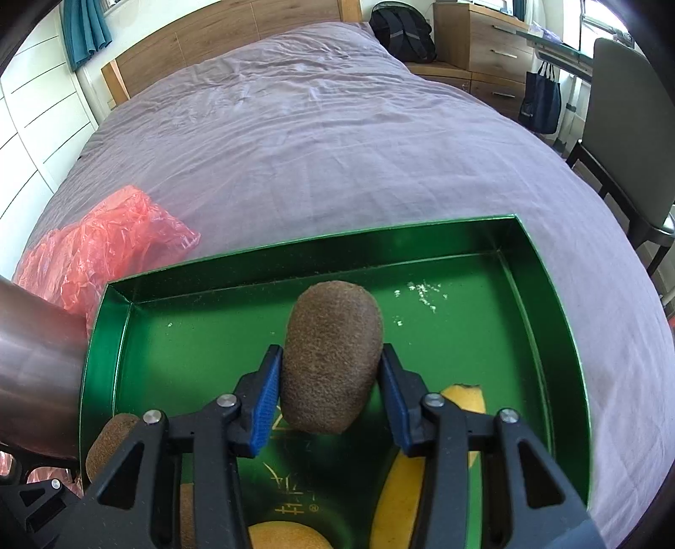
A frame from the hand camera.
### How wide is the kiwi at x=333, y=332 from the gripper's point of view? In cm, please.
3.9cm.

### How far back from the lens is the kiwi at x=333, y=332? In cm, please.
10.3cm.

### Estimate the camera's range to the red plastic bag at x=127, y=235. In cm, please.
15.8cm.

